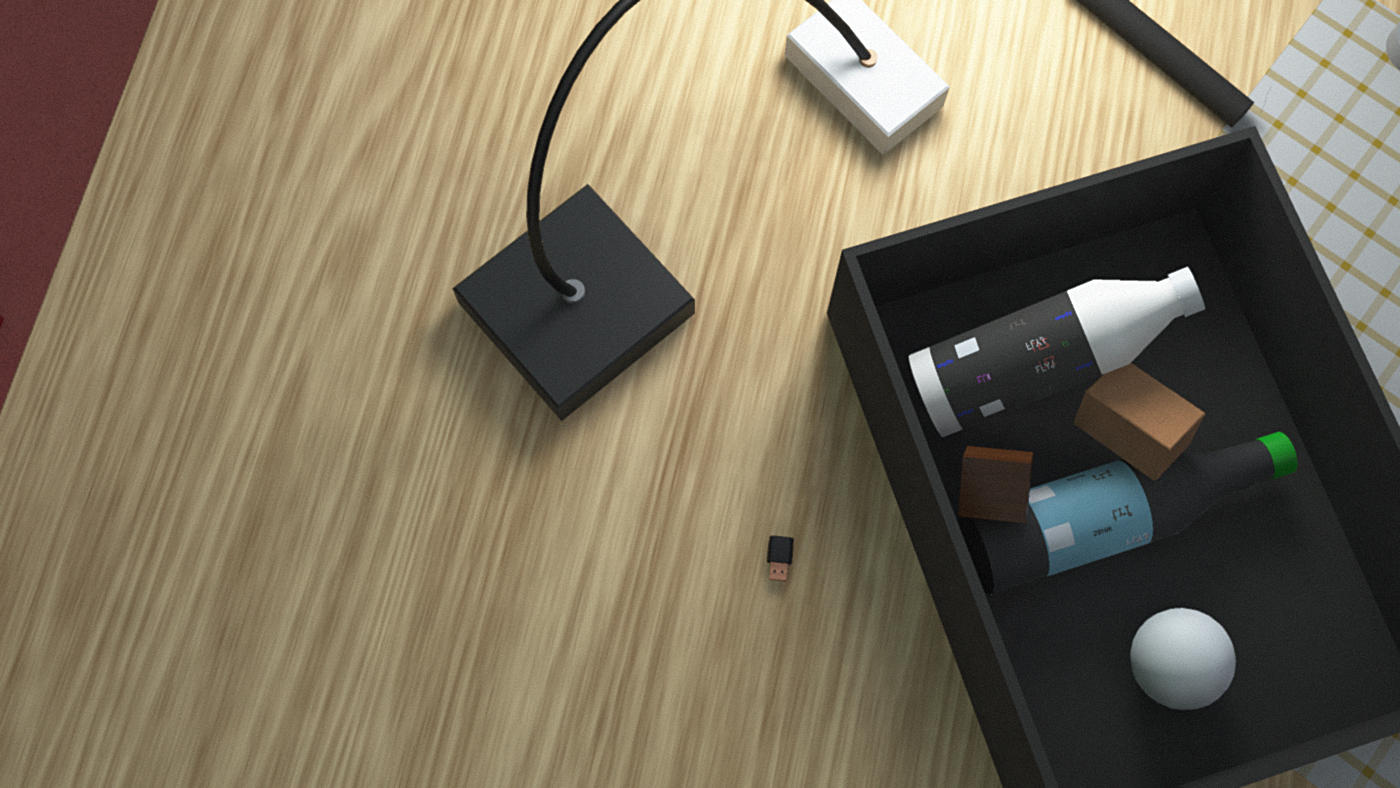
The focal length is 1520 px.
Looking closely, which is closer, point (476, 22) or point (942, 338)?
point (942, 338)

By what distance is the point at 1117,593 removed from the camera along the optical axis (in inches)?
41.81

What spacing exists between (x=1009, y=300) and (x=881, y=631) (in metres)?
0.265

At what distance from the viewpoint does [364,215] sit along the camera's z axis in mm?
1149

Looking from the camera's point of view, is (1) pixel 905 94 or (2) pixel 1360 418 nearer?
(2) pixel 1360 418

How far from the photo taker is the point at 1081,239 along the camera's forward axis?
1.132m

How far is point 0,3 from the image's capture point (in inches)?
82.05

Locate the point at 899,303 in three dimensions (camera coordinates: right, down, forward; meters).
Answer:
(0.147, -0.067, 1.126)

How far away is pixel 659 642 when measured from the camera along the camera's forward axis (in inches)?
41.46

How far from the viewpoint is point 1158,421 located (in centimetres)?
100.4

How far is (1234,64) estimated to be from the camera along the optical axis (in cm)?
119.2

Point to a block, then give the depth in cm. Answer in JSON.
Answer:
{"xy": [995, 484], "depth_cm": 98.8}

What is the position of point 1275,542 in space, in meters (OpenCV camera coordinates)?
(0.406, 0.105, 1.074)

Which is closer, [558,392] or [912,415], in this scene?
[912,415]

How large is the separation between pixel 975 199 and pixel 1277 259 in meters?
0.223

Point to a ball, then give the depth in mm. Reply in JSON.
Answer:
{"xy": [1183, 659], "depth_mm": 984}

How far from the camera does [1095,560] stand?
1039 mm

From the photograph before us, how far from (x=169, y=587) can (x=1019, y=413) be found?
24.18 inches

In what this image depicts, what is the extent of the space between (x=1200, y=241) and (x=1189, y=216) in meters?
0.021
